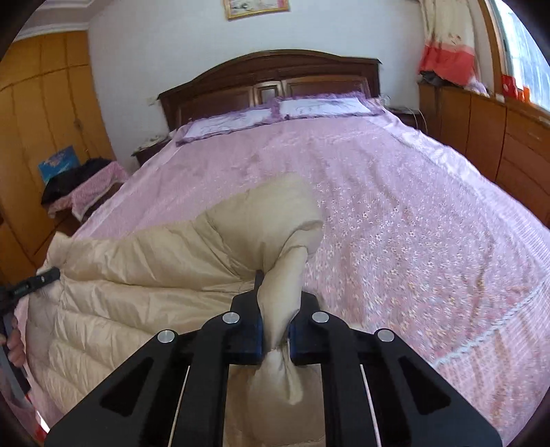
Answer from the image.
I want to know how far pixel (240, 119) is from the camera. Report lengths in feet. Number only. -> 4.6
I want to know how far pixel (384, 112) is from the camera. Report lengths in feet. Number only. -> 3.9
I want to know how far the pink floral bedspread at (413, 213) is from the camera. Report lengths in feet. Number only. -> 1.1
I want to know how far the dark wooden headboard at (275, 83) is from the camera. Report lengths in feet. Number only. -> 5.0
